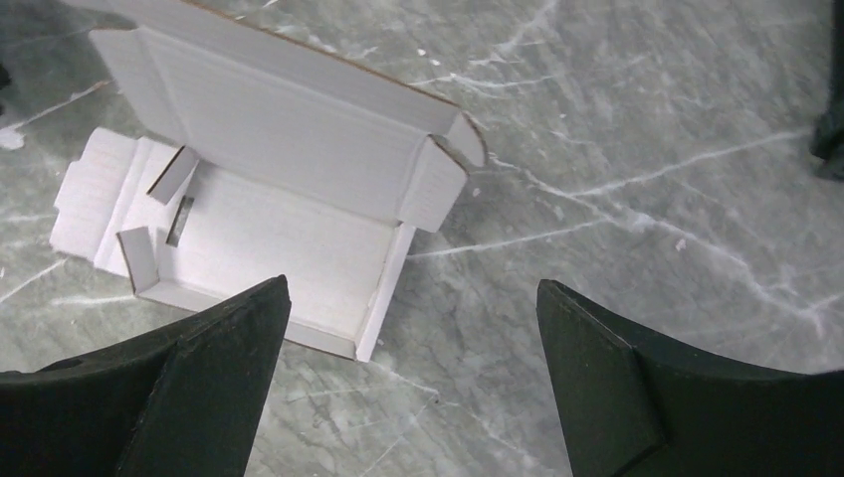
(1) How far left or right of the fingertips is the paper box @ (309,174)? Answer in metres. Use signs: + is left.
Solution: +0.056
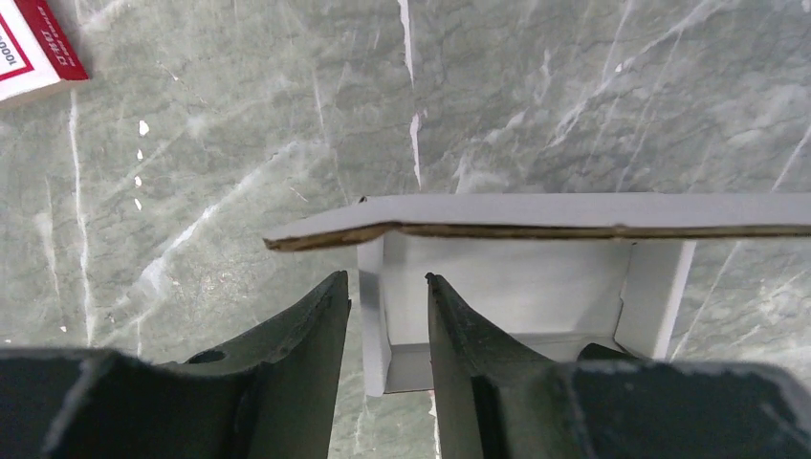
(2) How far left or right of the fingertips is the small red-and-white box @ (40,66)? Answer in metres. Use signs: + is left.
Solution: +0.108
